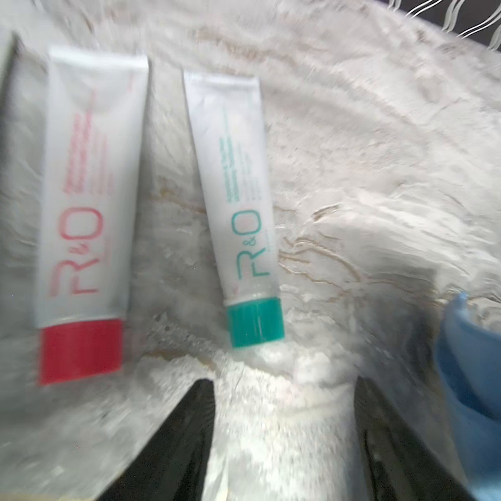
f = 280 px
Would shifting the red tube at pixel (87, 208) to the right, in the camera's view, reduce its clearance from the teal tube at pixel (234, 195)?
yes
If the red tube at pixel (87, 208) and the teal tube at pixel (234, 195) traded places, would the red tube at pixel (87, 208) end up to the left or right of the teal tube at pixel (234, 195)?
right
